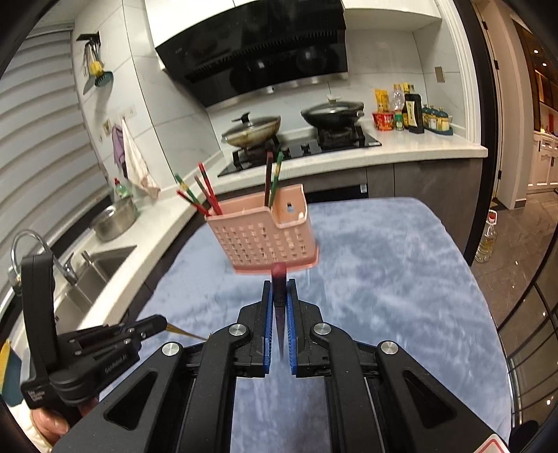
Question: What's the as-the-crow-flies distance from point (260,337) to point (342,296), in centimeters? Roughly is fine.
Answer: Approx. 28 cm.

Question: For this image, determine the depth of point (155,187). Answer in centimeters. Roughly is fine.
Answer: Approx. 89 cm.

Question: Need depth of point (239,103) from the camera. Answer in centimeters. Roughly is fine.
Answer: Approx. 116 cm.

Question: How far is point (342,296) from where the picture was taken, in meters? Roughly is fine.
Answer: Approx. 0.33 m.

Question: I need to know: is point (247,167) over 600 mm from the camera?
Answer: Yes.

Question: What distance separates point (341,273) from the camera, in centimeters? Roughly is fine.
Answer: Approx. 36 cm.

